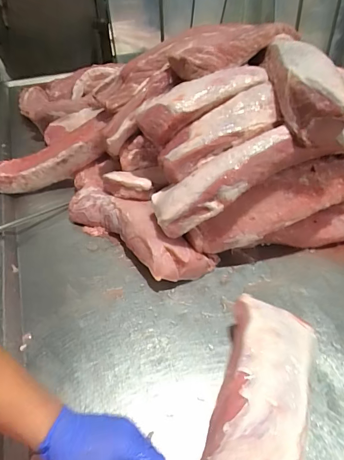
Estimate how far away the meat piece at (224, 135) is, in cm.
73.0
